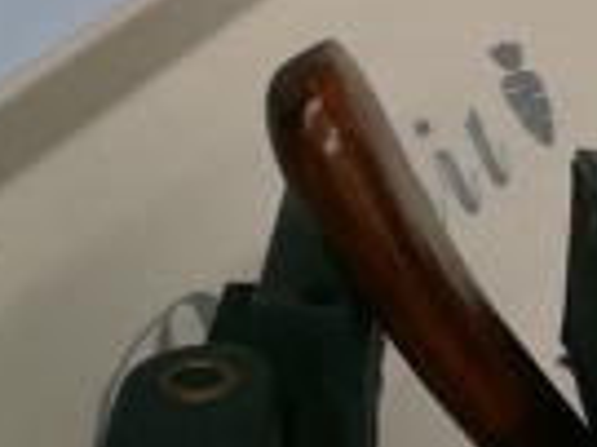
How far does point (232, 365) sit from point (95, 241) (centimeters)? 7.0
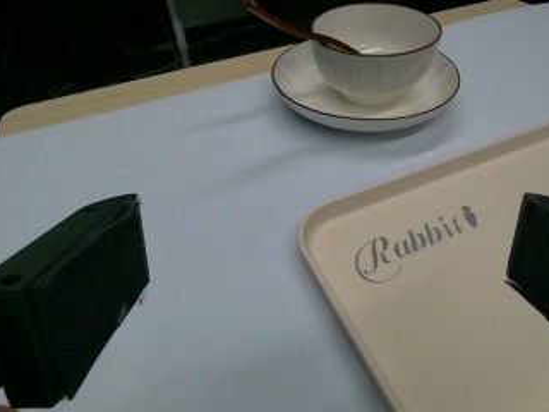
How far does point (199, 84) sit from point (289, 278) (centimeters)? 32.0
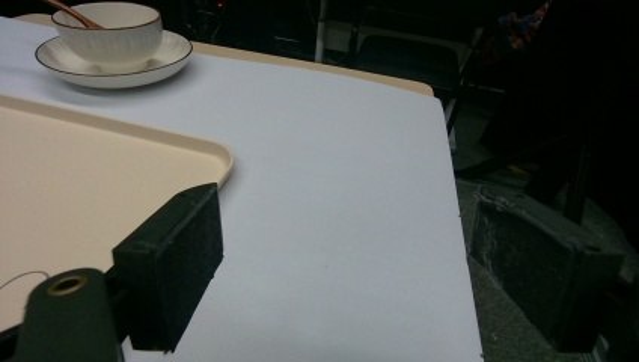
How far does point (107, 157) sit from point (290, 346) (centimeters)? 24.5
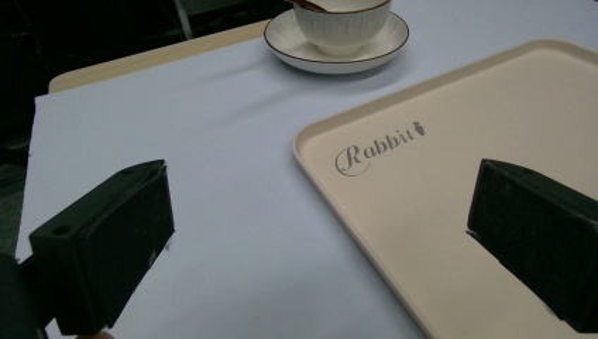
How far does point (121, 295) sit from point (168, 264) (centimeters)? 16.0
